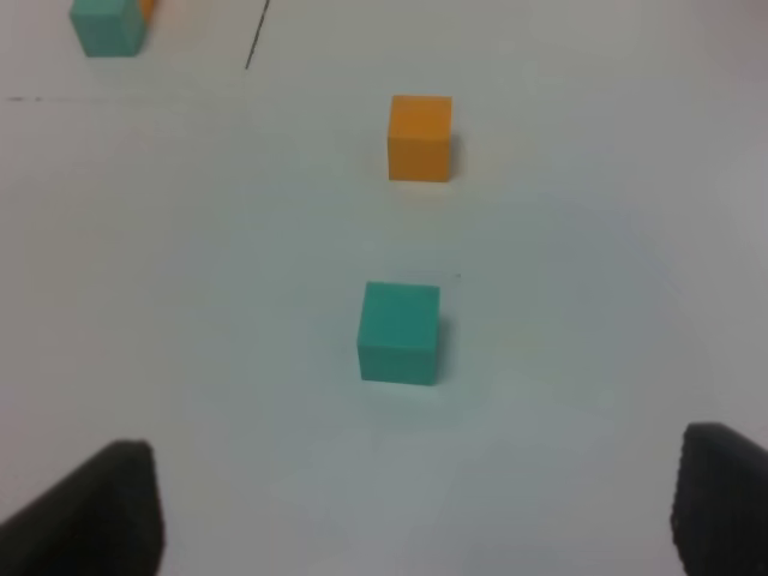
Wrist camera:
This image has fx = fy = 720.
the orange cube at (420, 137) lateral offset from jaws (inches; positive means left) = -0.8
forward reach from the fingertips to the teal cube at (399, 333) (inches) = 9.2
end effector to the orange cube at (420, 137) axial (inches) = 14.1
